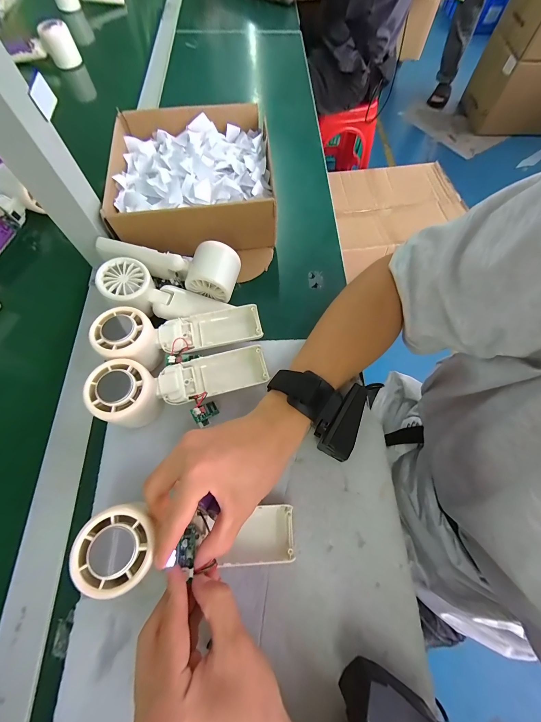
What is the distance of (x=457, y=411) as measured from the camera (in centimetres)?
28.3

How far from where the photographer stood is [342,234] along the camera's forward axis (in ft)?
3.230

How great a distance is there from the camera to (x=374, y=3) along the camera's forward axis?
2.586 feet

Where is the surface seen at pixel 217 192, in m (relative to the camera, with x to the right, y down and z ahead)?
(-0.065, -0.207, 0.337)

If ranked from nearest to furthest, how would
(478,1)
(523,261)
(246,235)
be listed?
(523,261) < (246,235) < (478,1)

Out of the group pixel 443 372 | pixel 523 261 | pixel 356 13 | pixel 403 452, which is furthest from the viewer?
pixel 356 13

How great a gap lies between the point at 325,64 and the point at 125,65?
1.393 metres

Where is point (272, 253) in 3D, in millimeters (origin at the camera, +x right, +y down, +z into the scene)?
(3, -149, 380)

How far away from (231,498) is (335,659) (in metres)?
0.157

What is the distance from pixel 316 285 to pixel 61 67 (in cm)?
76.8

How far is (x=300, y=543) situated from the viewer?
24.5 cm

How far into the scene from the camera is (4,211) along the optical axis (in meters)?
0.373

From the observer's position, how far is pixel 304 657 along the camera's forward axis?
0.216 metres

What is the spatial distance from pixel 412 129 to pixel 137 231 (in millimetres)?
2235

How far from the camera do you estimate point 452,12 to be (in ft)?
4.801

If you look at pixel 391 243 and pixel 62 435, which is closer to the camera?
pixel 62 435

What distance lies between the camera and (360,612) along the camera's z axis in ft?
0.742

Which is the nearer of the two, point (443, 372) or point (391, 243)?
point (443, 372)

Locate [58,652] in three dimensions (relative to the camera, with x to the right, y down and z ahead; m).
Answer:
(-0.172, 0.235, 0.222)

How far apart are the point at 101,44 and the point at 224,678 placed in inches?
94.93

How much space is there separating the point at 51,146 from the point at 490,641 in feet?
2.389

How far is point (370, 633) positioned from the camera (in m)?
0.222
